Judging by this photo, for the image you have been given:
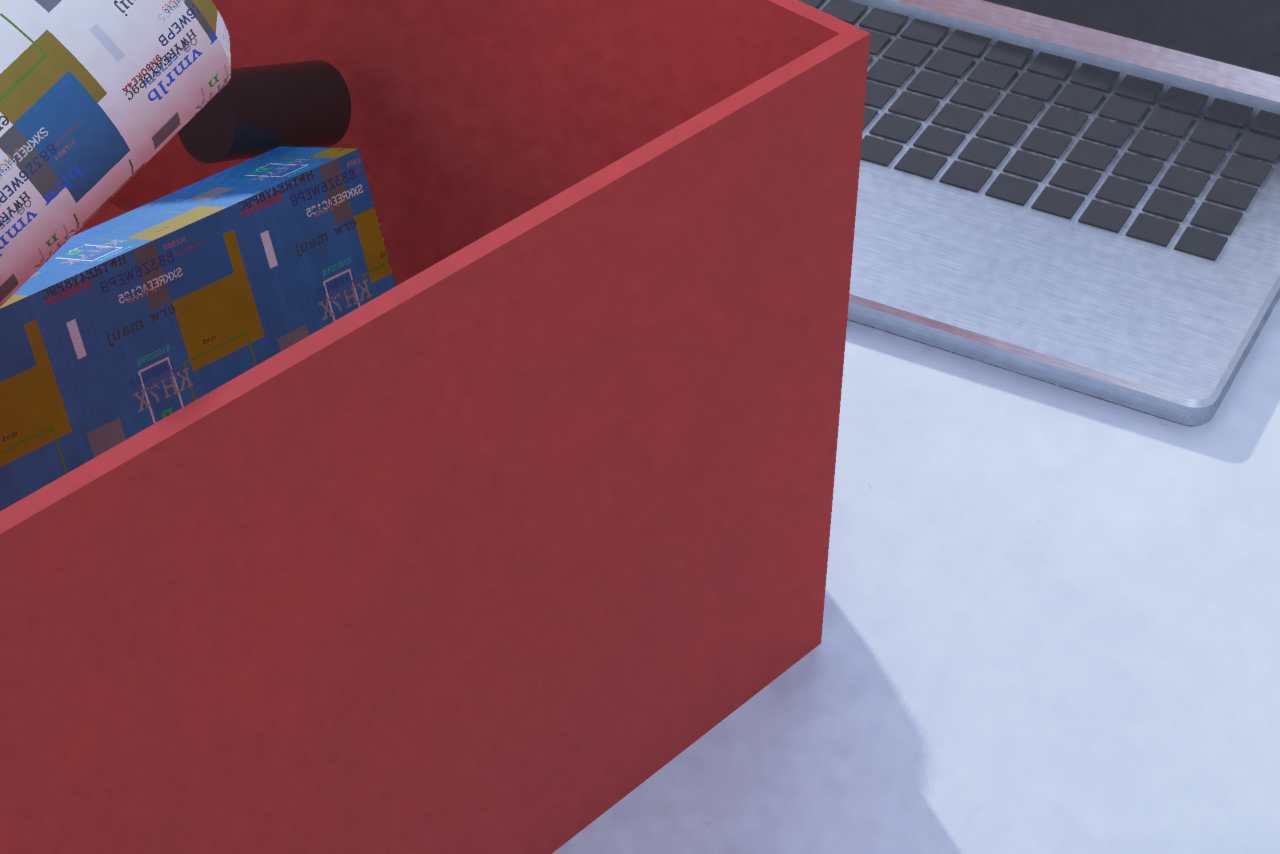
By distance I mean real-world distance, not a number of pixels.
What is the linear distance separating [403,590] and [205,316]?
0.14 metres

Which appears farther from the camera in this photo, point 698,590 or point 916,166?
point 916,166

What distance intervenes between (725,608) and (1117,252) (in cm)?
28.3

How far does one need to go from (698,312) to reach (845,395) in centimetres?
24.6

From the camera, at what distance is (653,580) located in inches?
27.41

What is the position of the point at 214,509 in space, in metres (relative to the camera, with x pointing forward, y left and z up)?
(0.543, 0.092, -0.018)

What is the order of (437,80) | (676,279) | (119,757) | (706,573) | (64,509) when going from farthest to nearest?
(437,80), (706,573), (676,279), (119,757), (64,509)

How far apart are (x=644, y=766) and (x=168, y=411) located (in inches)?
6.83

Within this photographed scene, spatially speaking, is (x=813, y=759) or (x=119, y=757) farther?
(x=813, y=759)

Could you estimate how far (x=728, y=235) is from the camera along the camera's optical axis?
64.6cm

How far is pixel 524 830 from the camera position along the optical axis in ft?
2.31

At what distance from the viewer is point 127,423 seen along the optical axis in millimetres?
697

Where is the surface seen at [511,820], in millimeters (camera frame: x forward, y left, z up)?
(697, 36, -109)

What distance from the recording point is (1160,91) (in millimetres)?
1030

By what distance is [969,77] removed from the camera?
1035 mm

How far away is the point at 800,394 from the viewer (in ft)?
2.33

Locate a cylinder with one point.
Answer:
(270, 112)

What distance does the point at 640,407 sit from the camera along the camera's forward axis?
651 millimetres
